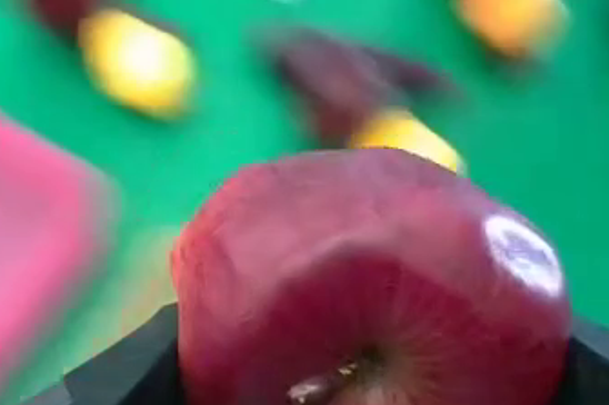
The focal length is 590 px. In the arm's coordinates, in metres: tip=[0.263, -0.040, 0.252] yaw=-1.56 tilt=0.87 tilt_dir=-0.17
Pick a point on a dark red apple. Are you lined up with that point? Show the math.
Dark red apple: pixel (369, 338)
Spot straight below the gripper: (355, 337)
Gap right in the picture ≈ -0.007 m (as if seen from straight overhead; perspective puts the point's pixel right of the landing spot)
Gap up in the picture ≈ -0.010 m
Picture right, in the arm's axes = (cos(yaw), sin(yaw)) = (cos(-1.56), sin(-1.56)) = (0.011, -1.000)
Picture up, in the arm's axes = (-sin(yaw), cos(yaw)) = (1.000, 0.011)
Move = gap right × picture right + gap up × picture up = -0.007 × (0.011, -1.000) + (-0.010) × (1.000, 0.011) = (-0.010, 0.007) m
Target = tip + move = (0.263, -0.040) + (-0.010, 0.007) = (0.253, -0.033) m
Distance to move = √((-0.010)² + 0.007²) = 0.012 m
Lined up (within 0.02 m)? 0.012 < 0.02, so yes
